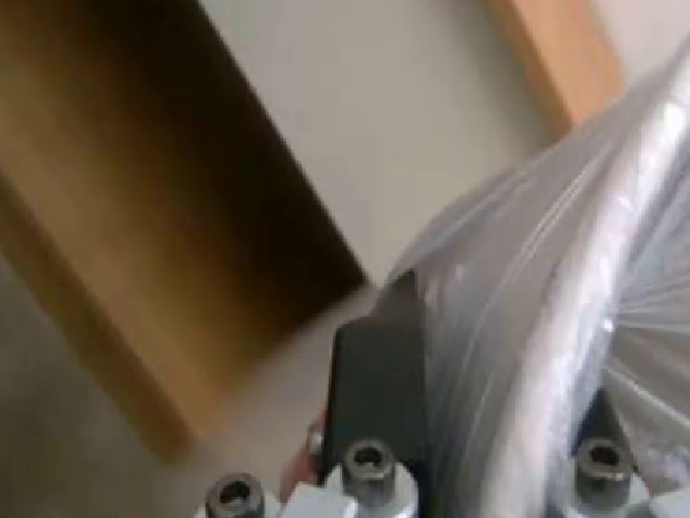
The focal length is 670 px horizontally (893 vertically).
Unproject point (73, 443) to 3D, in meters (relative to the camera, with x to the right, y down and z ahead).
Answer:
(-0.230, 0.118, 0.580)

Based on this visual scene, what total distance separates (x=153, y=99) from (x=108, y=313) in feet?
0.661

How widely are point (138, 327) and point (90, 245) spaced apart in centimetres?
6.6

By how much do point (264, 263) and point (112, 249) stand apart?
0.186 meters

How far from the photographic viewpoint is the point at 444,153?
413 mm

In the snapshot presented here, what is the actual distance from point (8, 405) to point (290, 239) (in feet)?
1.077

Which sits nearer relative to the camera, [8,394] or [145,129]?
[8,394]

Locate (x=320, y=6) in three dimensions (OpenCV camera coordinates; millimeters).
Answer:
(-14, -113, 406)

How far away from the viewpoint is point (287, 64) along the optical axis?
0.426 metres

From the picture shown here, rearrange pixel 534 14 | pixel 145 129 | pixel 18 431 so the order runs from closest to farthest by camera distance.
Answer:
pixel 534 14 < pixel 18 431 < pixel 145 129

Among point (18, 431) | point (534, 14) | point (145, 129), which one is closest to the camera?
point (534, 14)

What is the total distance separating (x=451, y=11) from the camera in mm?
380

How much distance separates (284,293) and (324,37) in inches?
14.52

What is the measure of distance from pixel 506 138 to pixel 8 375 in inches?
16.72

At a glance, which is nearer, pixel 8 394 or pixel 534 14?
pixel 534 14

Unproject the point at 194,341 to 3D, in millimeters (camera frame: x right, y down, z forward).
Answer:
(-139, 58, 633)

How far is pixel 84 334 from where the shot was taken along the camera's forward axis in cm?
59.5

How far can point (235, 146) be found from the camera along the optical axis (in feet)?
2.549

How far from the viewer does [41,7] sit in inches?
24.74

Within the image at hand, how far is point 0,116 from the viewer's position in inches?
22.17

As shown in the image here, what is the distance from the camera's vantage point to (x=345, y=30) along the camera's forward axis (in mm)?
406

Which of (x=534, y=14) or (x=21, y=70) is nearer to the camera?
(x=534, y=14)

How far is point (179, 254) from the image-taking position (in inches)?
25.85
